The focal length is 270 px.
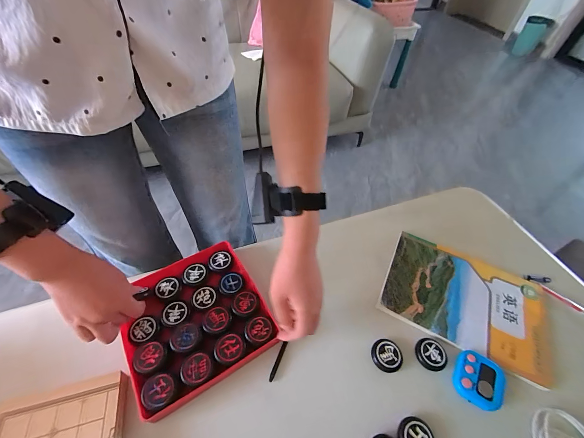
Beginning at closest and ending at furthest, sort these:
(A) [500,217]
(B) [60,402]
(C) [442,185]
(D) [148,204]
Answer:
(B) [60,402]
(D) [148,204]
(A) [500,217]
(C) [442,185]

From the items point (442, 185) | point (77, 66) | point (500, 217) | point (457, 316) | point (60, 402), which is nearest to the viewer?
point (77, 66)

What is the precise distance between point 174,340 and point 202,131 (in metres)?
0.305

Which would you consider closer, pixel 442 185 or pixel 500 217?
pixel 500 217

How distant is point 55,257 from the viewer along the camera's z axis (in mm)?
303

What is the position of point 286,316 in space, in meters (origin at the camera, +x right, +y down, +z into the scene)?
(-0.007, 0.127, 0.354)

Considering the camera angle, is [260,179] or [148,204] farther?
[148,204]

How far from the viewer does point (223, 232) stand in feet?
1.728

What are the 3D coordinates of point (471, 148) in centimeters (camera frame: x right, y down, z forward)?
(103.2, -40.5, 155.2)

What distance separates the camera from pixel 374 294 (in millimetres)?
467

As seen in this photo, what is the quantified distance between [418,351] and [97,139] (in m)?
0.542

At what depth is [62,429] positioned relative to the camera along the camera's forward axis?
1.032 ft

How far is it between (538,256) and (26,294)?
56.49 inches

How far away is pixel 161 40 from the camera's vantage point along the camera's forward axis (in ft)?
0.985

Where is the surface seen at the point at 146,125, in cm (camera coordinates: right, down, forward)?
(-21.8, -14.0, 40.5)

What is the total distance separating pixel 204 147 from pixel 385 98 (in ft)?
6.126

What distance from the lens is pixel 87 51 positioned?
261 mm

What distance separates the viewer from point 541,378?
386 millimetres

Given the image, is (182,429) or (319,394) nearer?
(182,429)

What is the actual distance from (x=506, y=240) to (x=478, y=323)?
0.923 ft

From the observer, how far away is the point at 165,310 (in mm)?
423

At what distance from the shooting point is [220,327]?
39.5cm

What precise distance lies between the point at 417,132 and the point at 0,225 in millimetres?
1858
